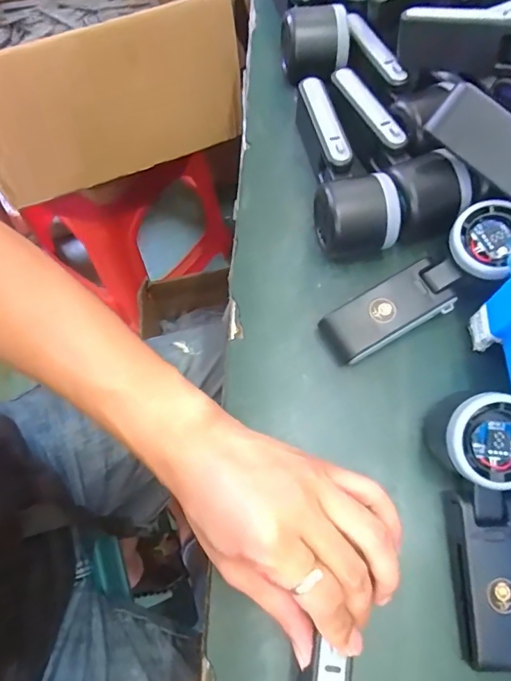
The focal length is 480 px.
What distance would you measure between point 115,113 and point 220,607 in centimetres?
51.9

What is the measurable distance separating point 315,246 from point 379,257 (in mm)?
53

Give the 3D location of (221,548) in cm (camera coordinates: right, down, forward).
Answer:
(-1.8, 11.2, 26.1)

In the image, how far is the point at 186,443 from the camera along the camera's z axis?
291mm

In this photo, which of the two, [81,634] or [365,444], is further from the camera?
[81,634]

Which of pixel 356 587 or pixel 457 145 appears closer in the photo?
pixel 356 587

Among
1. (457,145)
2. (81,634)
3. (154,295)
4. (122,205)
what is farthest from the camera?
(154,295)

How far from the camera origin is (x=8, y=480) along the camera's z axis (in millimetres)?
426

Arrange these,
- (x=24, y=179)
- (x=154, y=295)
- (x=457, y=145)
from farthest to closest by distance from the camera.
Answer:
(x=154, y=295), (x=24, y=179), (x=457, y=145)

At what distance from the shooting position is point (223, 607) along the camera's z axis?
31.3 cm

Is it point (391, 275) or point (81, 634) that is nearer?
point (391, 275)

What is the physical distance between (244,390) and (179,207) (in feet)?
3.108

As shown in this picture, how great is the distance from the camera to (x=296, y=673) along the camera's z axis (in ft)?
0.998

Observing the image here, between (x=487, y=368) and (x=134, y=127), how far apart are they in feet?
1.566

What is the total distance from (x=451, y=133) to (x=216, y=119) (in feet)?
1.194

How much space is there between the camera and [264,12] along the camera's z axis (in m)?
0.492

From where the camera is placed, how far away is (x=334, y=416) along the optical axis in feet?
1.187

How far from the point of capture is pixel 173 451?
11.48 inches

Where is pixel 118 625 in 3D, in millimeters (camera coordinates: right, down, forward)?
(-143, 297, 504)

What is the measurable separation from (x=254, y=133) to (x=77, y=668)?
1.725 ft

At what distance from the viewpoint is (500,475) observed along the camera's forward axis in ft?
0.972

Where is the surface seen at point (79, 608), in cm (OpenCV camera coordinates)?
(-17.3, 26.4, 47.7)

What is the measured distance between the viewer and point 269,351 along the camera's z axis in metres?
0.374
